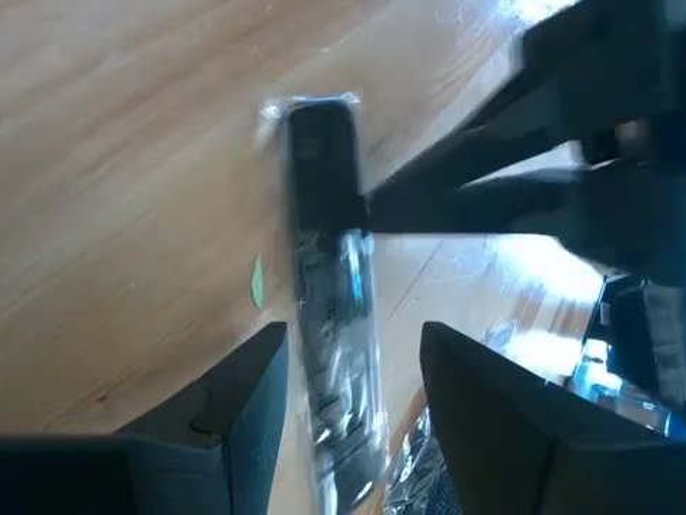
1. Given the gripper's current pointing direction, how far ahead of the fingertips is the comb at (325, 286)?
Roughly 2.3 centimeters ahead of the tips.
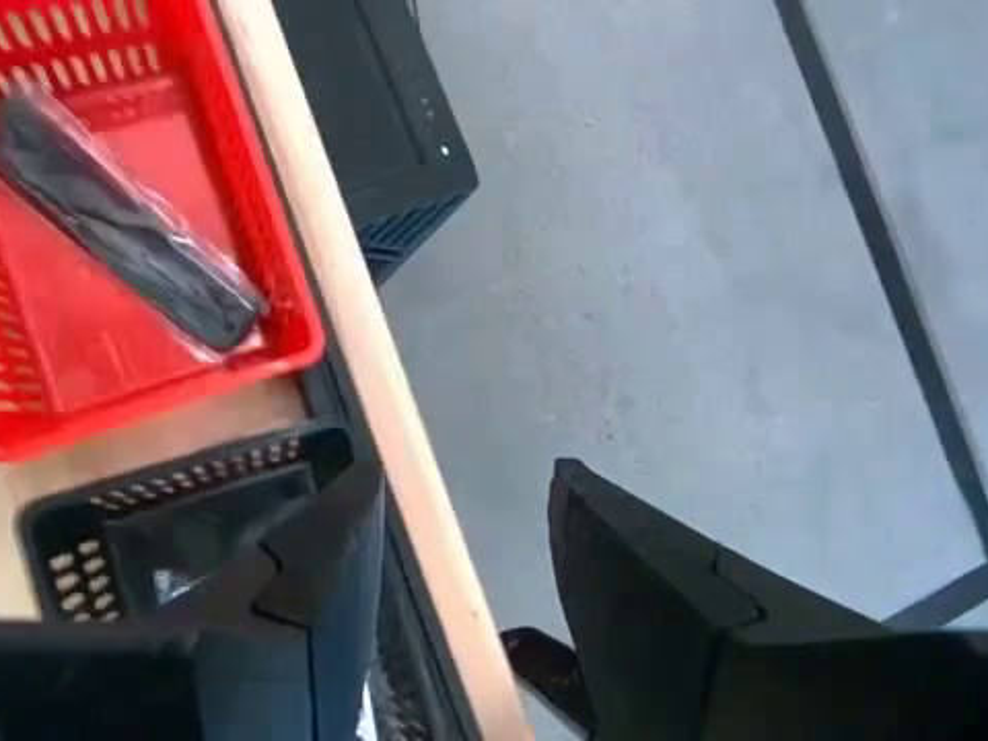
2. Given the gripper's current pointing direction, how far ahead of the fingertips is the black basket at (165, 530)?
Roughly 12.9 centimeters ahead of the tips.
